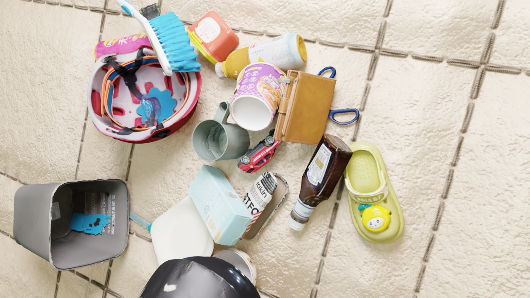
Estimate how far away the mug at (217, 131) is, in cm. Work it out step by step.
Opposite edges: (217, 108), (246, 152)
Real span: about 10.7 cm
Span in the image = sqrt((246 - 217)^2 + (152 - 108)^2) = 53 px
Focal length: about 380 px
Distance = focal length * real span / span in the image = 380 * 10.7 / 53 = 76.7 cm
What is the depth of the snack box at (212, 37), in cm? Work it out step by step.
Opposite edges: (194, 23), (225, 60)
Real span: about 10.2 cm
Span in the image = sqrt((225 - 194)^2 + (60 - 23)^2) = 48 px
Distance = focal length * real span / span in the image = 380 * 10.2 / 48 = 80.7 cm
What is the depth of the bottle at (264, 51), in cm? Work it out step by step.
Opposite edges: (214, 70), (306, 47)
Real span: about 19.0 cm
Span in the image = sqrt((306 - 214)^2 + (70 - 47)^2) = 95 px
Distance = focal length * real span / span in the image = 380 * 19.0 / 95 = 76.0 cm
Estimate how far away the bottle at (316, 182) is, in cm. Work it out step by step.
Opposite edges: (340, 138), (294, 229)
Real span: about 19.4 cm
Span in the image = sqrt((340 - 294)^2 + (229 - 138)^2) = 102 px
Distance = focal length * real span / span in the image = 380 * 19.4 / 102 = 72.3 cm
